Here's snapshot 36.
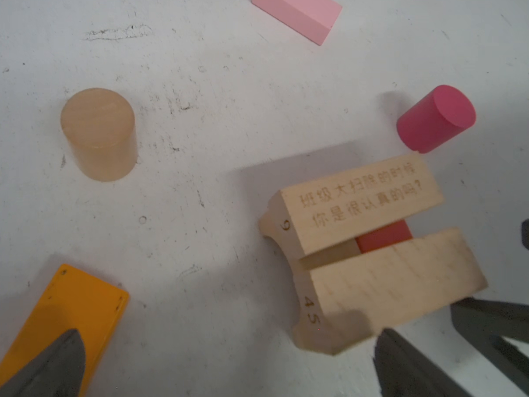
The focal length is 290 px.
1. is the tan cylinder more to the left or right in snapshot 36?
left
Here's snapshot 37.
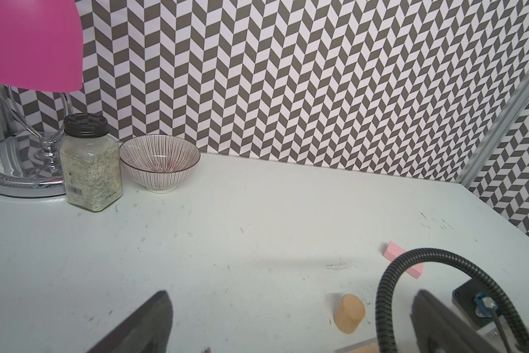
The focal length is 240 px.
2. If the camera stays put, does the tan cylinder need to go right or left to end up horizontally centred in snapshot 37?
left
